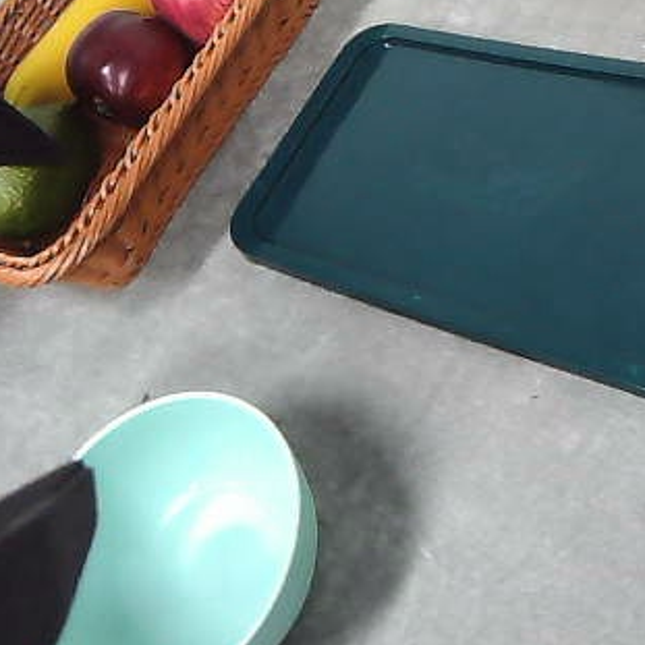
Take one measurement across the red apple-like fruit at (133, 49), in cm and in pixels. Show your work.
Real span ≈ 6.0 cm
Edge pixels: (94, 106), (156, 18)
Apparent span = √((156 - 94)² + (106 - 18)²) = 108 px
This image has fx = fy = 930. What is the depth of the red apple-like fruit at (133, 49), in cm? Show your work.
Distance from the camera = focal length · real span / apparent span = 930 · 6.0 / 108 = 51.7 cm
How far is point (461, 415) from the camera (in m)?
0.403
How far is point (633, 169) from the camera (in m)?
0.436
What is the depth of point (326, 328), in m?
0.450
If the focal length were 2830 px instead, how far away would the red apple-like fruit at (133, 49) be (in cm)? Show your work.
Distance from the camera = focal length · real span / apparent span = 2830 · 6.0 / 108 = 157.2 cm
